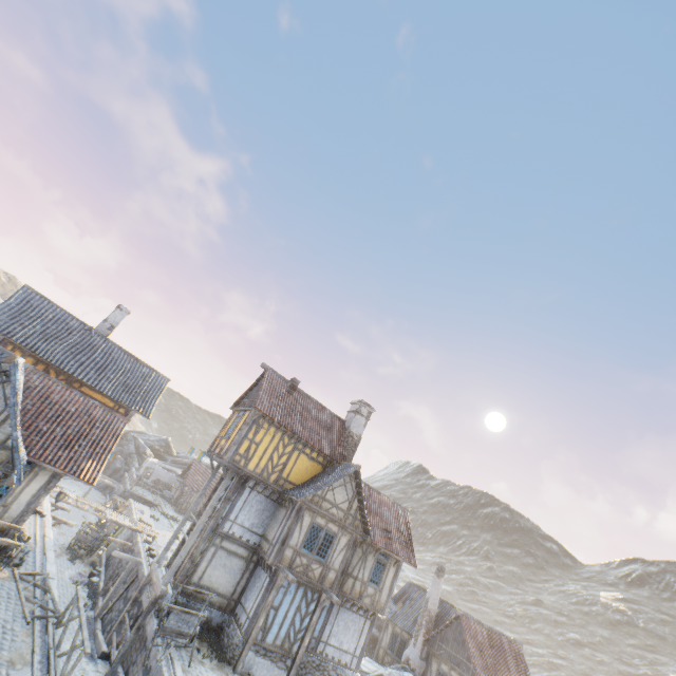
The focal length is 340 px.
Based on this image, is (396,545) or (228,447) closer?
(228,447)

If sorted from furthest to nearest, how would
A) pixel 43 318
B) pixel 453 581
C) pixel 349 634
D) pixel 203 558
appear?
pixel 453 581 > pixel 43 318 > pixel 349 634 > pixel 203 558

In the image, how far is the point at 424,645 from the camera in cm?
2384

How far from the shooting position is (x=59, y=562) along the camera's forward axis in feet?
75.8

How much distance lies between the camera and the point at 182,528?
18.7m

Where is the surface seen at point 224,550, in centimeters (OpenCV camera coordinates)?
(-583, 1092, 1734)

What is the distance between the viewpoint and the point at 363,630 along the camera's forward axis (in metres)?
19.4

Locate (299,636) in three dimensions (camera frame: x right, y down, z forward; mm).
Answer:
(-1859, 14387, 16297)

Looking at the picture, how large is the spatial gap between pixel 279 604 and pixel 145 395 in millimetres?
15157

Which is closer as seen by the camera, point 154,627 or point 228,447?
point 154,627

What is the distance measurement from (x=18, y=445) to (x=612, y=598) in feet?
383

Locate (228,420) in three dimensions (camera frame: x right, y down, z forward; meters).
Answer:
(-6.88, 5.22, 21.27)

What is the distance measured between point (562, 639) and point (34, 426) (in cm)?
8611

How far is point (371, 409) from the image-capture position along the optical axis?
80.3 ft

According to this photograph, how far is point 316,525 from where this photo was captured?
58.0 feet

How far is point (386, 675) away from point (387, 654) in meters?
7.05

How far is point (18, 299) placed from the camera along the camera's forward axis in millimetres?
19516

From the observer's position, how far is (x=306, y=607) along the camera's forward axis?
54.9 feet

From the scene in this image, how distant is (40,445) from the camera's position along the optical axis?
14.8m

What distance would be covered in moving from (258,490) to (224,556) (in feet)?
11.0

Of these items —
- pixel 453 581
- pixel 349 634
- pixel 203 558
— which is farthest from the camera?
pixel 453 581

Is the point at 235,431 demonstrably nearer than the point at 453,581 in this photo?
Yes

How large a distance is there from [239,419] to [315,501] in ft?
20.5
